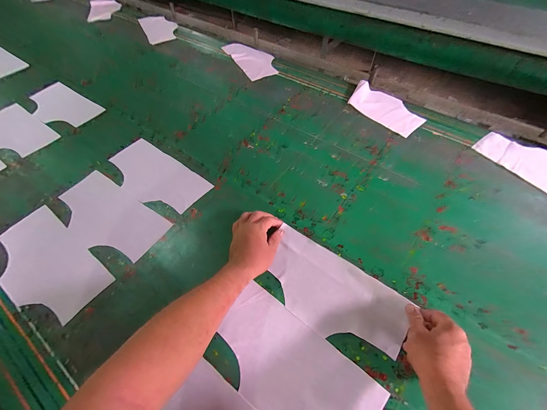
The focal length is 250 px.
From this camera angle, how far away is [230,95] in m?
0.87

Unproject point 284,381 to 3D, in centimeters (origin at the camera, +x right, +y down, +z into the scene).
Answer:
(1.8, 29.6, 41.0)

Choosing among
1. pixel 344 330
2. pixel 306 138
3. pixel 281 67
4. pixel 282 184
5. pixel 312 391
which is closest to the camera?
pixel 312 391

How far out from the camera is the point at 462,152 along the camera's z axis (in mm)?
693

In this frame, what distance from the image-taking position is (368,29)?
1.38 meters

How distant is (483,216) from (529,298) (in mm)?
188

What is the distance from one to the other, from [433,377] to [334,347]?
0.15 m

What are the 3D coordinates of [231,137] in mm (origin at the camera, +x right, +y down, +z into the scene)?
(-127, -206, 745)

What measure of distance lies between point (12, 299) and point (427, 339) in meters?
0.78

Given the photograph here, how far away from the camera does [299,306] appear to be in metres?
0.47

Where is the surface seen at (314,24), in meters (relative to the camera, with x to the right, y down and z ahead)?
(0.259, -1.128, 1.531)

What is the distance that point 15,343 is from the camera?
1.513 feet

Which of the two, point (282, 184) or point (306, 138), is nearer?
point (282, 184)

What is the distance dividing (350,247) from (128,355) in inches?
16.96

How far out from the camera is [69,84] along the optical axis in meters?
0.97

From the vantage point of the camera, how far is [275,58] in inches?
40.93

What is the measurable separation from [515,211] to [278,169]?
581 mm

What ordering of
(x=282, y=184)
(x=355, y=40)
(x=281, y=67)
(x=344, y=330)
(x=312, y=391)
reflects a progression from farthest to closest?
(x=355, y=40), (x=281, y=67), (x=282, y=184), (x=344, y=330), (x=312, y=391)

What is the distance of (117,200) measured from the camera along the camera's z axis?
0.61 m

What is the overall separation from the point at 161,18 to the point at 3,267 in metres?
1.32

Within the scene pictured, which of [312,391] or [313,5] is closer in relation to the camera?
[312,391]

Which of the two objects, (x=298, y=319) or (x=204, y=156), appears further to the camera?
(x=204, y=156)

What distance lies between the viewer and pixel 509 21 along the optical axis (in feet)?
3.74
